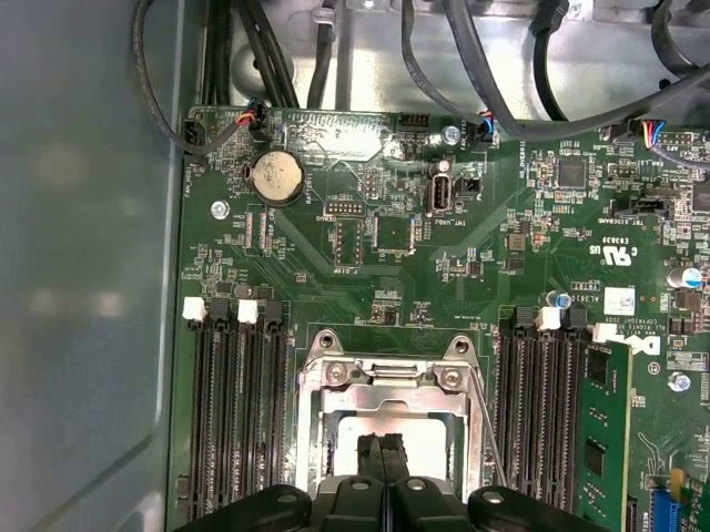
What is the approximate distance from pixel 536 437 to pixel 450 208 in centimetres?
10.0

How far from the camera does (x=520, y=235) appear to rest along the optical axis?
0.597 feet

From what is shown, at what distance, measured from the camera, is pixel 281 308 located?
17.2 cm

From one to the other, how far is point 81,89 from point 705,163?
22.0cm

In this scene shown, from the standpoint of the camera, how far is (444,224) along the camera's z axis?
183 millimetres

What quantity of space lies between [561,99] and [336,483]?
0.610ft

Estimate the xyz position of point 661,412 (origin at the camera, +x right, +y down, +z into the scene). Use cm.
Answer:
(13.0, 6.0, 18.3)

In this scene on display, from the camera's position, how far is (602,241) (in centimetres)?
18.4

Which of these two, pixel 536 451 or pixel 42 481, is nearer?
pixel 42 481

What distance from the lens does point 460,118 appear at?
7.21 inches

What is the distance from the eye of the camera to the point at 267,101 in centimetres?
20.0

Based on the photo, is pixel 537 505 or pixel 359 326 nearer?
pixel 537 505

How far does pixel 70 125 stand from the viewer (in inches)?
4.46

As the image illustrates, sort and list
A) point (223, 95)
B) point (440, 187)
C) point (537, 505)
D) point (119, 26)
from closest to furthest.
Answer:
point (537, 505)
point (119, 26)
point (440, 187)
point (223, 95)

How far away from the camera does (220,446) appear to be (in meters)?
0.18

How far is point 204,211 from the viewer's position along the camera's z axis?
0.18 meters

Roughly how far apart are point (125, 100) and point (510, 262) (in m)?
0.15

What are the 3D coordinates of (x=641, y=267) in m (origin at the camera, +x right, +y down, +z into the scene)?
(0.122, -0.001, 0.184)

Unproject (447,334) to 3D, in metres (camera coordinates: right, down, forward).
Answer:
(0.039, 0.026, 0.182)

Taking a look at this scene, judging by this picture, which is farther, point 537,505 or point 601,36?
point 601,36

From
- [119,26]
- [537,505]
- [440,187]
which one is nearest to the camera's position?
[537,505]

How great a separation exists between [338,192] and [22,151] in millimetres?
110

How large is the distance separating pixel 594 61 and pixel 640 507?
0.20 meters
